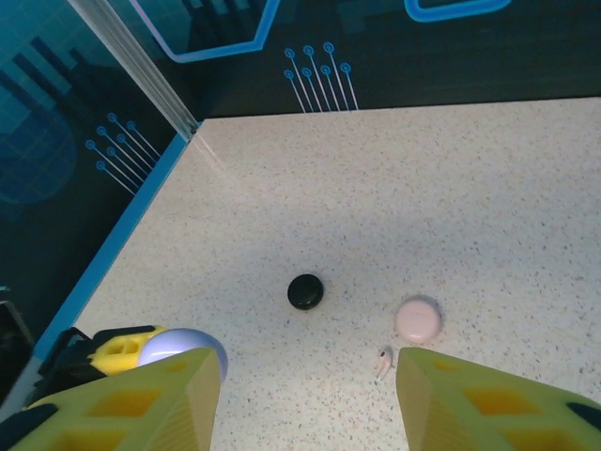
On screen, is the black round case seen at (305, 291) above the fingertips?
Yes.
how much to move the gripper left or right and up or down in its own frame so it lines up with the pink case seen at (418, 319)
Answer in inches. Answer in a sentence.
The sideways and vertical offset from the gripper's axis to the pink case seen at (418, 319) is 5.0 in right and 7.7 in down.
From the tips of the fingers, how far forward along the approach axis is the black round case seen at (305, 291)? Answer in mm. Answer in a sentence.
The approach depth from the fingertips to the black round case seen at (305, 291) is about 326 mm.
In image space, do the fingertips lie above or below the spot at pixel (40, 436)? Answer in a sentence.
The fingertips appear above the spot at pixel (40, 436) in the picture.
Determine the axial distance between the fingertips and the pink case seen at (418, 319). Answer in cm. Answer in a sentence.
Only counting the approach direction, the pink case seen at (418, 319) is forward of the fingertip plane by 25.1 cm.
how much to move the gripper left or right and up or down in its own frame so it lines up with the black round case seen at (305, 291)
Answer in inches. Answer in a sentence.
To line the gripper up with the black round case seen at (305, 291) in its own frame, it should move 0.1 in right and 8.4 in down.
